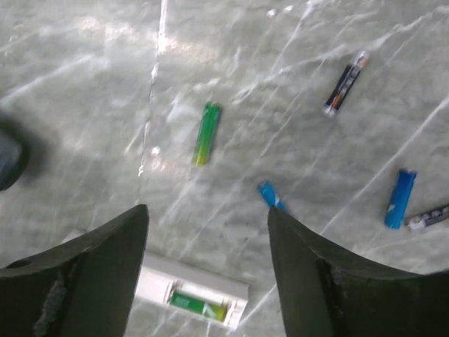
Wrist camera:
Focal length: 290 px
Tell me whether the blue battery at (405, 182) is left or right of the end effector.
Confirmed: right.
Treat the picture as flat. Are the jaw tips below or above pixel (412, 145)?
In the picture, the jaw tips are below pixel (412, 145).
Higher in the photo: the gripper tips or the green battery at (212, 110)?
The green battery at (212, 110) is higher in the photo.
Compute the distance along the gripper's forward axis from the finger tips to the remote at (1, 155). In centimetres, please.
Looks like 6.0 centimetres.
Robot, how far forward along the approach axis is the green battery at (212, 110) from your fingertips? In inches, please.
Looks like 3.1 inches.
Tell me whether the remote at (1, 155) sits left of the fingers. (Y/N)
Y
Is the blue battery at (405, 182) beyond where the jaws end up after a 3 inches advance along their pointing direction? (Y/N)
N
